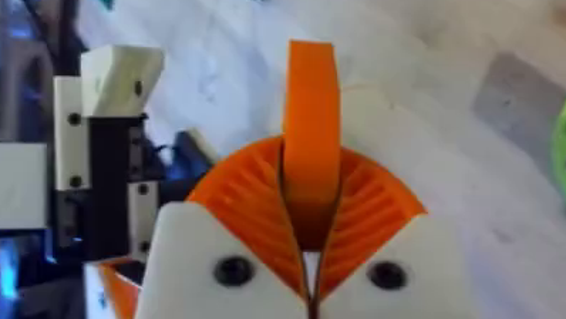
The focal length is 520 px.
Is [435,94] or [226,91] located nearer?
[435,94]

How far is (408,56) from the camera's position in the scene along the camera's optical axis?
0.35 meters

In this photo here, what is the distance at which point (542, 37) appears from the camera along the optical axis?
274mm

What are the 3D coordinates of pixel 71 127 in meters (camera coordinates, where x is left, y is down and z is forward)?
(0.135, -0.021, 0.338)

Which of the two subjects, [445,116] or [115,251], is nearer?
[445,116]

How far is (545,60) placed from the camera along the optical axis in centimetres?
27.4

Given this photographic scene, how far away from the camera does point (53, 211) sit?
35.2 cm

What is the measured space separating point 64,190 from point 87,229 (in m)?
0.03

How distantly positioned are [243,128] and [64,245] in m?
0.22

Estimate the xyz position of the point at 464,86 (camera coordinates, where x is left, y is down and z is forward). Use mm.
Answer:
(-112, -45, 316)

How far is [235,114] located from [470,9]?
0.28 metres

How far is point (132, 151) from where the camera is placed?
0.36 m

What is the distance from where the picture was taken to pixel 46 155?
1.162ft

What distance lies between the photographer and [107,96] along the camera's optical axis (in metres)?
0.33

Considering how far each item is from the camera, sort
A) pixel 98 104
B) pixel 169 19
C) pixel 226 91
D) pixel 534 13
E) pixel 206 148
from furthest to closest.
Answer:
pixel 169 19 → pixel 206 148 → pixel 226 91 → pixel 98 104 → pixel 534 13

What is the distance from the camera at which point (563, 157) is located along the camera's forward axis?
0.25 m

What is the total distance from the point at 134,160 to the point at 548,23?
0.27 meters

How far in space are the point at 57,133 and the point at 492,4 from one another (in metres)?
0.28

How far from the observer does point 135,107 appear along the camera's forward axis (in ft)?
1.14

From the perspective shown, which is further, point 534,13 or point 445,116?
point 445,116

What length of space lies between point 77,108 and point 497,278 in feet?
0.92

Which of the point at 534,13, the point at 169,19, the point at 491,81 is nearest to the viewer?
the point at 534,13

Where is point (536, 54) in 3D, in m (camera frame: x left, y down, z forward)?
(-0.139, -0.057, 0.278)
